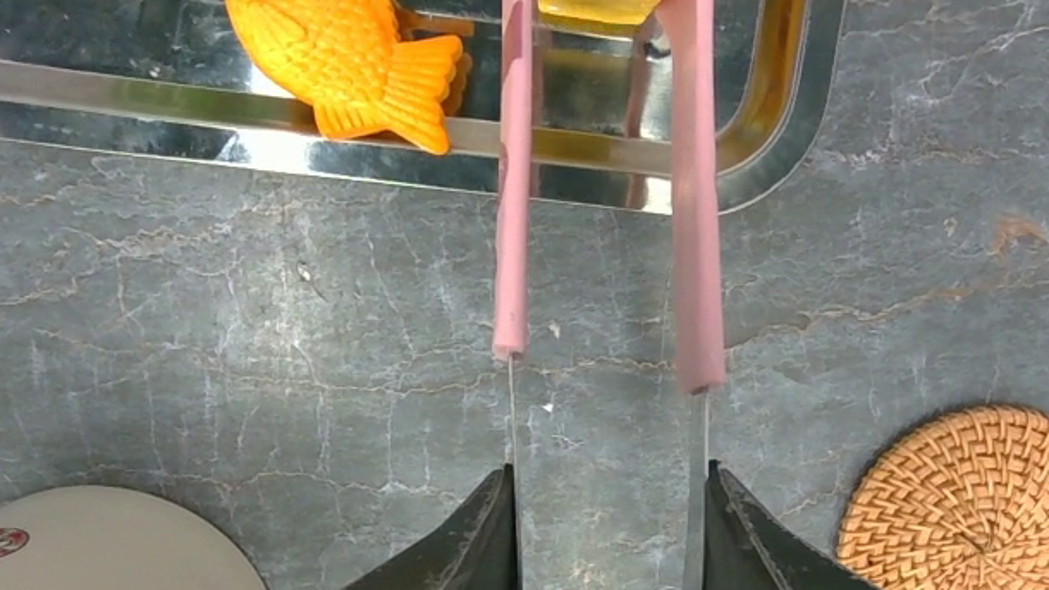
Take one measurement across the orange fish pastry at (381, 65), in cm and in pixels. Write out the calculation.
True size ~ 5.0 cm
Opposite edges: (243, 45), (456, 77)
Size in the image = sqrt((456 - 243)**2 + (77 - 45)**2) = 215 px
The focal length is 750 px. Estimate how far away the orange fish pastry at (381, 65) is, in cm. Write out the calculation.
Distance = focal length * true size / size in the image = 750 * 5.0 / 215 = 17.4 cm
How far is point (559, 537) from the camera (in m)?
0.241
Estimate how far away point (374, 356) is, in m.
0.220
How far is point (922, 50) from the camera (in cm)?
21.0
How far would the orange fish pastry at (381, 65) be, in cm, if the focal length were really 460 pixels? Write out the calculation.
Distance = focal length * true size / size in the image = 460 * 5.0 / 215 = 10.7 cm
